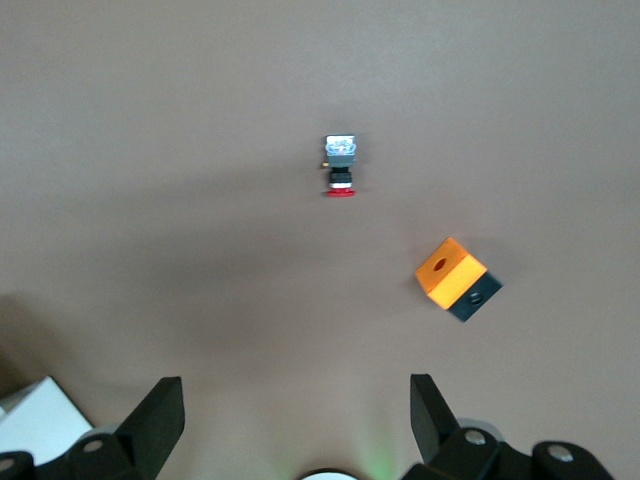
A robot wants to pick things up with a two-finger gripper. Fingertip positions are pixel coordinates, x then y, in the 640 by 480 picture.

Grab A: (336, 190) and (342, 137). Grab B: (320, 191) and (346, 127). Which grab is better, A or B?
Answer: B

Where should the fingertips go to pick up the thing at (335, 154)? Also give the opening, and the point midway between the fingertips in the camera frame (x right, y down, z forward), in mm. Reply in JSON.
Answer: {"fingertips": [[319, 165], [360, 164]], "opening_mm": 53, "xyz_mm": [23, -99, 499]}

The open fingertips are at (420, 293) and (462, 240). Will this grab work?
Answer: Yes

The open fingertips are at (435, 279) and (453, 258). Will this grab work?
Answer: No

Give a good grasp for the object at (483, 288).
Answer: [[424, 296], [470, 245]]

